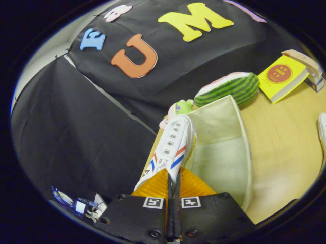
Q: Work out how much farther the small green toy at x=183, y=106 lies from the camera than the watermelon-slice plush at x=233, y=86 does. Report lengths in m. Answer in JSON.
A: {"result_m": 0.166}
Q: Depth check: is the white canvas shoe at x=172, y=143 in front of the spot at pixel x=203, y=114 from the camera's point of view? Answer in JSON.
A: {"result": true}
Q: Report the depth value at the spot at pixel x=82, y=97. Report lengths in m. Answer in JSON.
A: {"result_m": 0.683}
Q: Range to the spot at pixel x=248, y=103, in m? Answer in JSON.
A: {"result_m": 0.349}
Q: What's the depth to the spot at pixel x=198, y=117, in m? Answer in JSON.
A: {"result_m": 0.274}
